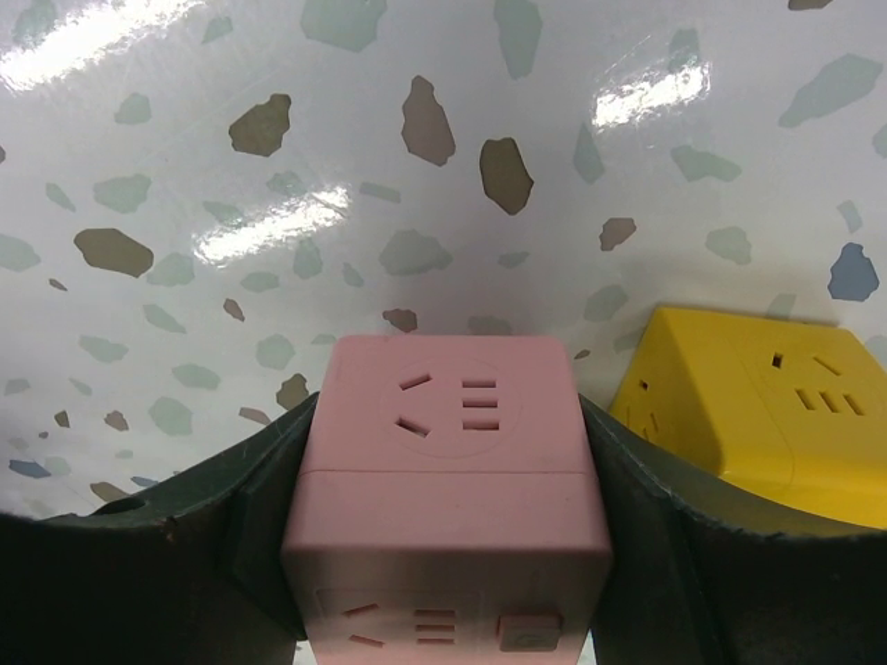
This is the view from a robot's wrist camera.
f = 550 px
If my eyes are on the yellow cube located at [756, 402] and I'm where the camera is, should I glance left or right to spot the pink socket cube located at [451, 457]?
left
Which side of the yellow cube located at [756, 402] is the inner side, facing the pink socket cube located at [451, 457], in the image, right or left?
left
